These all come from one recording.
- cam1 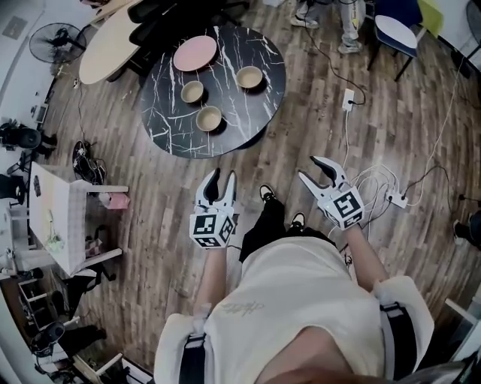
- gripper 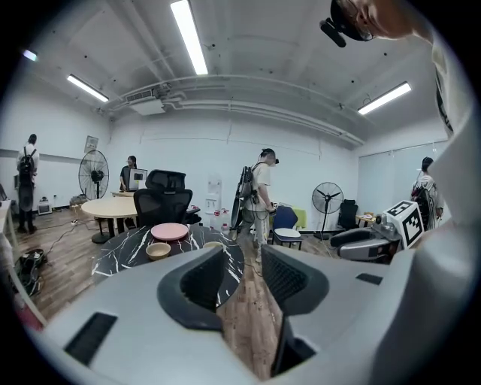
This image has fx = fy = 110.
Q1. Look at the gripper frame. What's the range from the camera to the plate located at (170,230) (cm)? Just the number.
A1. 70

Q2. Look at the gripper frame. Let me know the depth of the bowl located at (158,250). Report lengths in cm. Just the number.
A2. 45

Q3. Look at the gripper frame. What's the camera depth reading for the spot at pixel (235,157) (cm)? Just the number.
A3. 257

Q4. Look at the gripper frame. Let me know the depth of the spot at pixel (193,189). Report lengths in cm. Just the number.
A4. 254

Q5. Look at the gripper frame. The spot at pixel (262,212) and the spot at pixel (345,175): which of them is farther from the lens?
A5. spot at pixel (345,175)

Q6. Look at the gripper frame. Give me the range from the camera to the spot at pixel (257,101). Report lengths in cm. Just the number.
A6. 218

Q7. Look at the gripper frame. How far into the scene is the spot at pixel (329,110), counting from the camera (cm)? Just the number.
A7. 211

